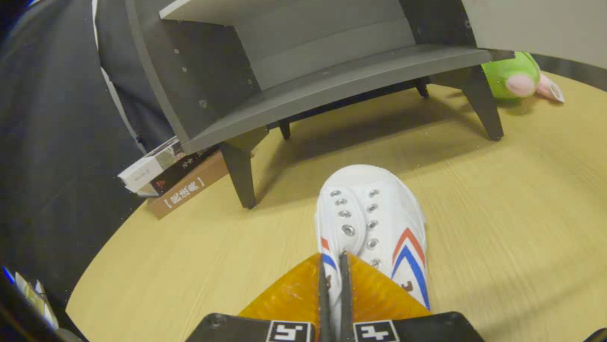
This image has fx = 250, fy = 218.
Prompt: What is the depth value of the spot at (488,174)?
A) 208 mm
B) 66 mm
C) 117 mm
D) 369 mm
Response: A

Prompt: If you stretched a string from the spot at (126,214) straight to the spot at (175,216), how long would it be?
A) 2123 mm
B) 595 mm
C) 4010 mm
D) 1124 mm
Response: B

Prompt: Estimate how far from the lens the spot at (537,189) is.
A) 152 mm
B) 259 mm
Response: A

